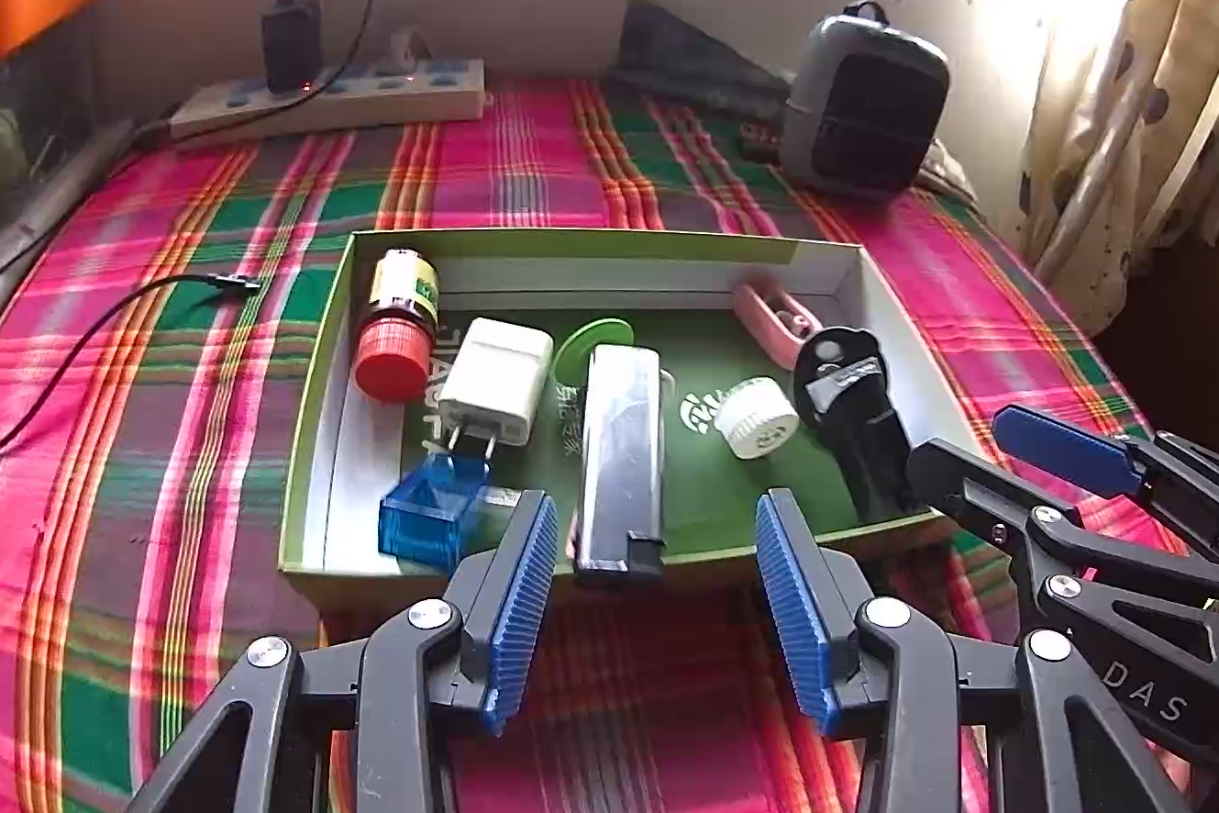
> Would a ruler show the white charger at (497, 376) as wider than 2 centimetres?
Yep.
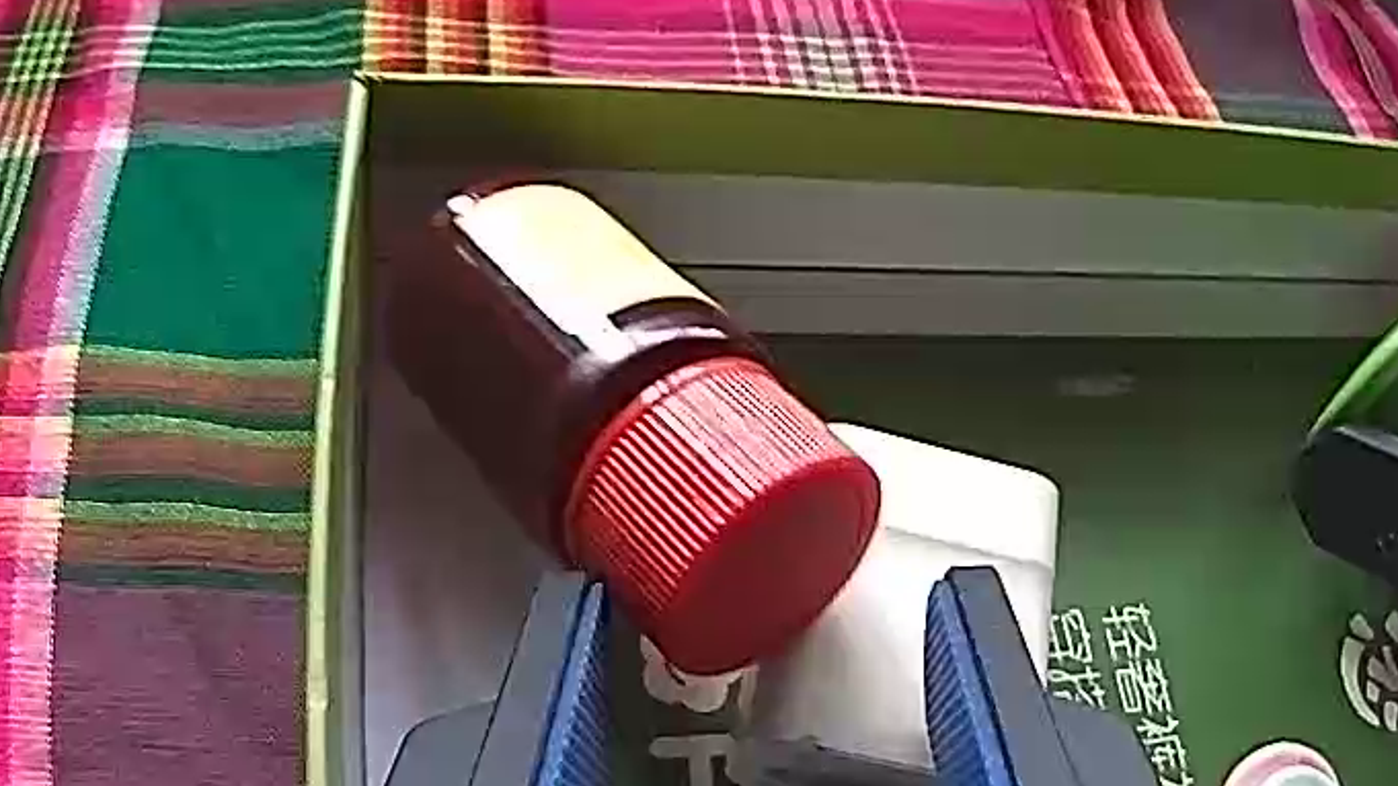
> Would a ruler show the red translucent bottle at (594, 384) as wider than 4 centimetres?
Nope.
